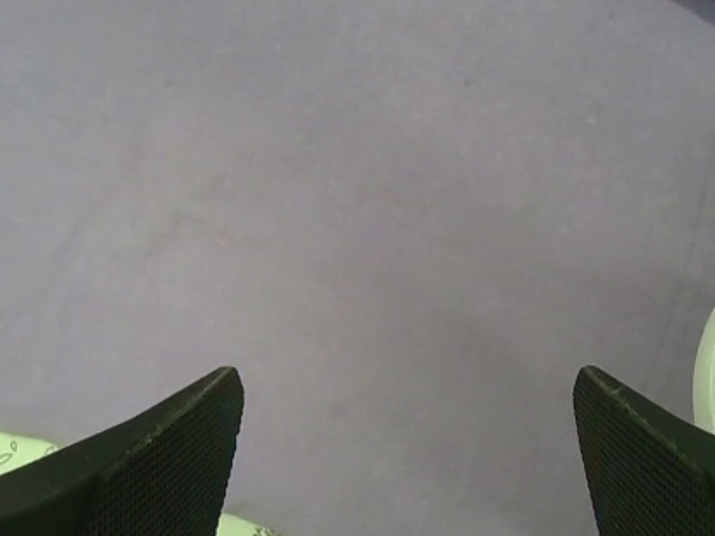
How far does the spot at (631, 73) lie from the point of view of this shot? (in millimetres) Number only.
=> 243
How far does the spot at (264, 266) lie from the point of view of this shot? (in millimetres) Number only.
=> 264
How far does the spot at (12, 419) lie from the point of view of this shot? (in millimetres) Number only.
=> 278
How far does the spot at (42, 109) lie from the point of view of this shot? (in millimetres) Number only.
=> 298
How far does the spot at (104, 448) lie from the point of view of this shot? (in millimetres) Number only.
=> 100
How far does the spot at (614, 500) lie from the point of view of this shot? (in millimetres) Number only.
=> 117
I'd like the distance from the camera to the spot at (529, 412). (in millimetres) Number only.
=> 232
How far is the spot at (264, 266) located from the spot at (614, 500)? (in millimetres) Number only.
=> 173
